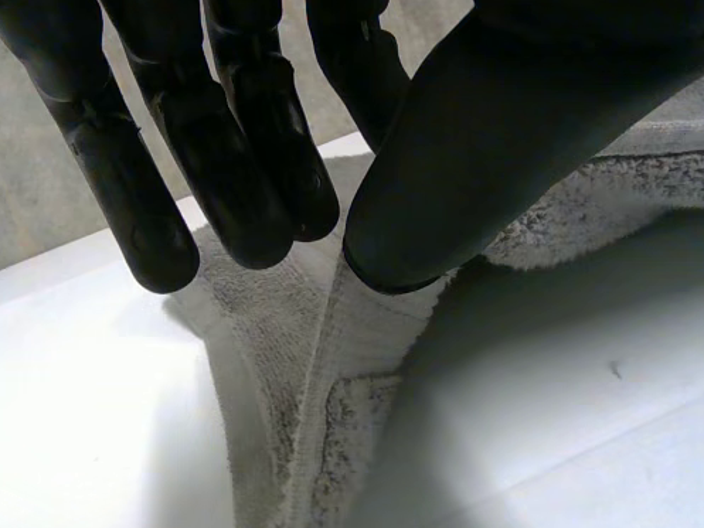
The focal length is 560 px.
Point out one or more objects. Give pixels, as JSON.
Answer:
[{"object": "towel", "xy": [337, 397]}]

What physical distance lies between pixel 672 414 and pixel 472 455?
57mm

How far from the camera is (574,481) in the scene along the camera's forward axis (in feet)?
0.49

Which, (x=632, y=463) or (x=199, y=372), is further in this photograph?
(x=199, y=372)

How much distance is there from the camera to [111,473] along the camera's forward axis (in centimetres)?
21.4

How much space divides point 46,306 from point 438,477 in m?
0.38

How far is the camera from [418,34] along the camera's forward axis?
0.65 metres

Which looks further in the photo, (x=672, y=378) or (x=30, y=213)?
(x=30, y=213)

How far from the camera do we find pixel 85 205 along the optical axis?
1.985 feet

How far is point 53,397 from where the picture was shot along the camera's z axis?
28.7cm

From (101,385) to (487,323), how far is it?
198mm

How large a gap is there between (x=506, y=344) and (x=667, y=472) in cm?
7.1

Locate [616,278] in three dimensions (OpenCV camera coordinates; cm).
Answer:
(10.4, 0.6, 22.3)

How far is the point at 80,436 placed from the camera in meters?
0.24

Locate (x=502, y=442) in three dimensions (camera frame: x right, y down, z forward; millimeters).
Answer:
(45, 54, 168)

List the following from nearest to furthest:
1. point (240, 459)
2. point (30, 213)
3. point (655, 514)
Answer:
1. point (655, 514)
2. point (240, 459)
3. point (30, 213)

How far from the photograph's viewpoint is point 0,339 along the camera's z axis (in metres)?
0.39

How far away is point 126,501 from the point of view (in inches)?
7.76
